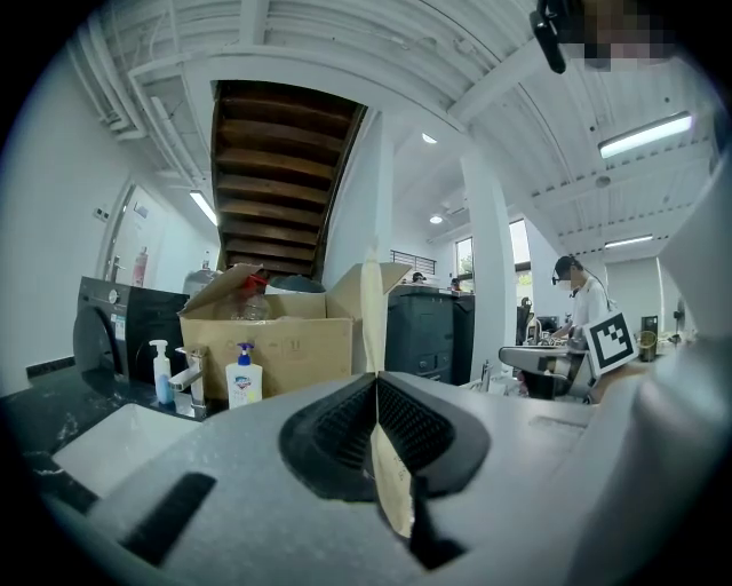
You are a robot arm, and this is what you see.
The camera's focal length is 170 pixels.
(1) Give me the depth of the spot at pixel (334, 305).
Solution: about 80.7 centimetres
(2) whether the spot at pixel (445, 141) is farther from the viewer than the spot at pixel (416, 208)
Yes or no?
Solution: no
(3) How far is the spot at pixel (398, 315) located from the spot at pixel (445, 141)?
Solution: about 153.7 centimetres
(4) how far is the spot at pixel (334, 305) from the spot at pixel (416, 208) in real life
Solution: about 590.9 centimetres
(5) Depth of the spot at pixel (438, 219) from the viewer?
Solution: about 577.0 centimetres
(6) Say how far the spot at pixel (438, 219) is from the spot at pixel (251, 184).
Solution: about 594.4 centimetres
